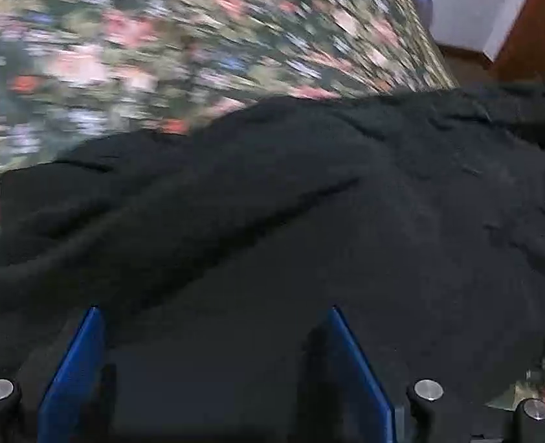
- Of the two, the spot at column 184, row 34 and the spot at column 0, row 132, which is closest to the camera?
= spot at column 0, row 132
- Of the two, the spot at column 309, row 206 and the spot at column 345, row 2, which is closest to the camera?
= spot at column 309, row 206
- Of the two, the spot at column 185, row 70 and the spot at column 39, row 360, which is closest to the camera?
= spot at column 39, row 360
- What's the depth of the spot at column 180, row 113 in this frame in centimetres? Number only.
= 29.8
